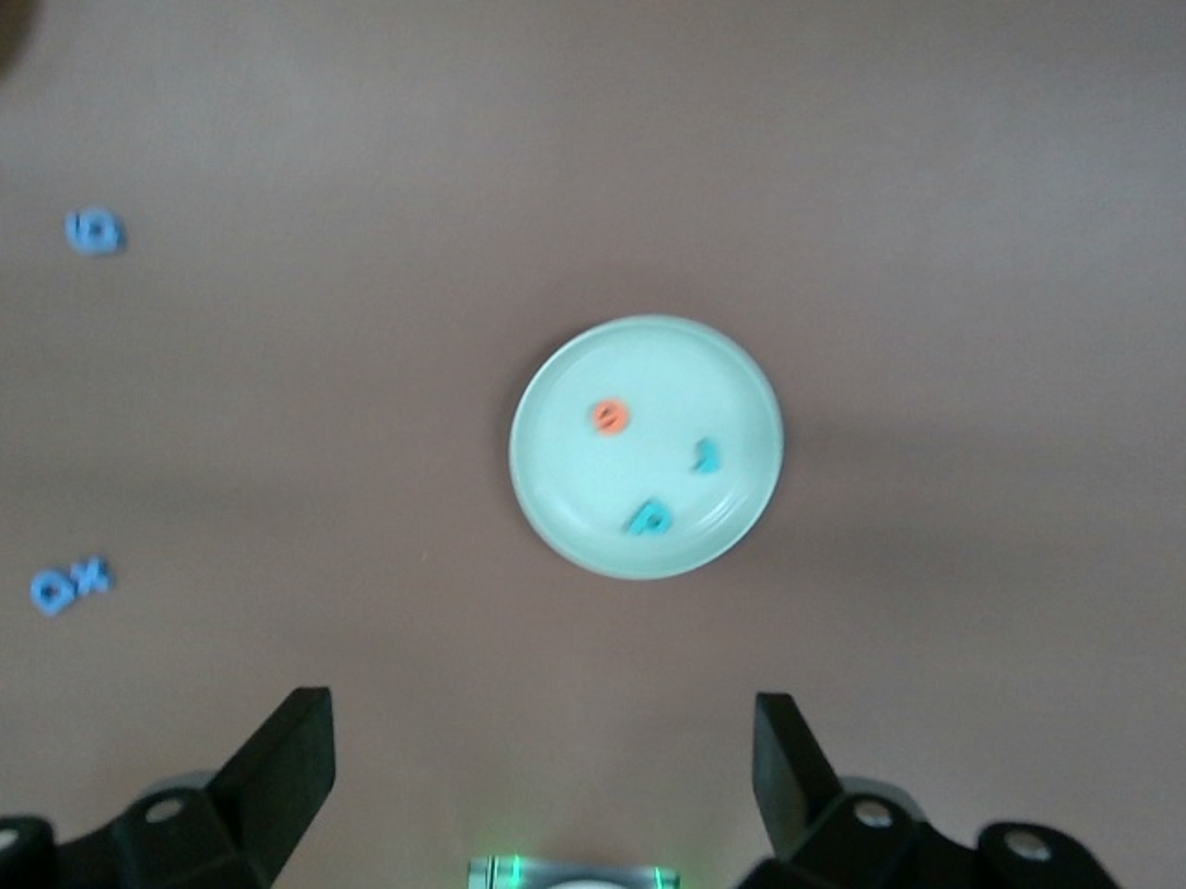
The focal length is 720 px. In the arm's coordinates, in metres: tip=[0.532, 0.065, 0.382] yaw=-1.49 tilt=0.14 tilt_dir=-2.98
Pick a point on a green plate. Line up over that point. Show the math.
Green plate: at (649, 426)
Where the gripper would land: (572, 398)
Gap right in the image ≈ 0.057 m
Gap up in the image ≈ -0.023 m
Image right, in the arm's axes = (cos(yaw), sin(yaw)) = (cos(-1.49), sin(-1.49)) = (0.081, -0.997)
Image up, in the arm's axes = (-sin(yaw), cos(yaw)) = (0.997, 0.081)
Move = gap right × image right + gap up × image up = 0.057 × (0.081, -0.997) + (-0.023) × (0.997, 0.081) = (-0.018, -0.059) m
Target = tip + move = (0.532, 0.065) + (-0.018, -0.059) = (0.514, 0.006) m
Length of the move = √((-0.018)² + (-0.059)²) = 0.062 m
Lined up already (within 0.02 m)? 0.062 ≥ 0.02, so no
